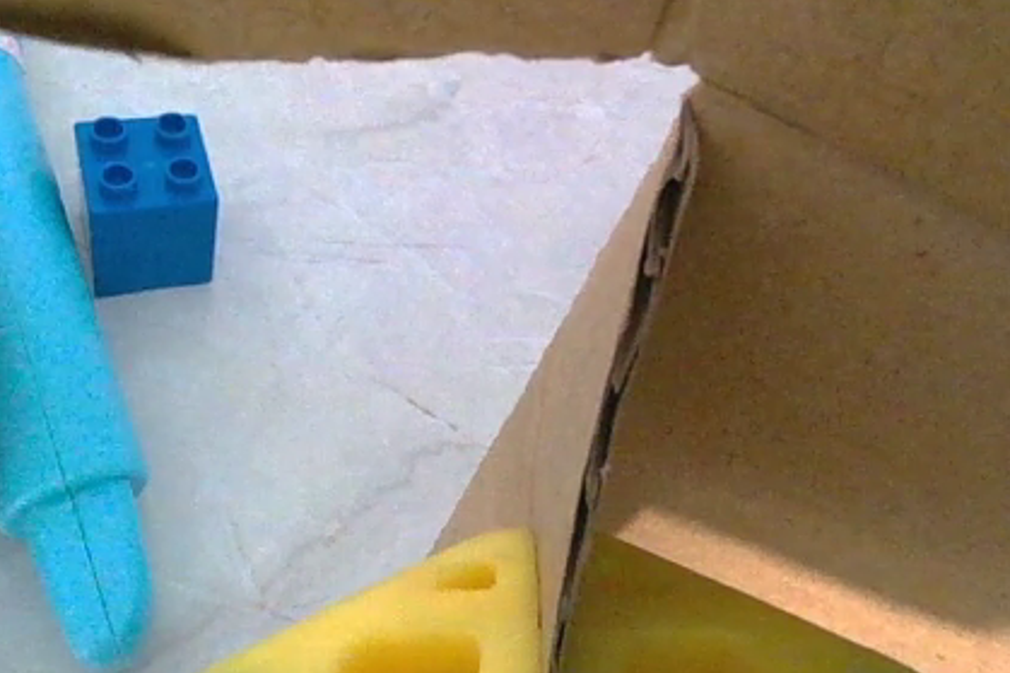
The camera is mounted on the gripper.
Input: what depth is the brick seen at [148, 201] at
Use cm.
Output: 24.1 centimetres
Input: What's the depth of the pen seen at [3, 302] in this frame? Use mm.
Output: 219 millimetres
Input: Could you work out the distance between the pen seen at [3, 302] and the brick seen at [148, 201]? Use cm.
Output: 4.1 centimetres
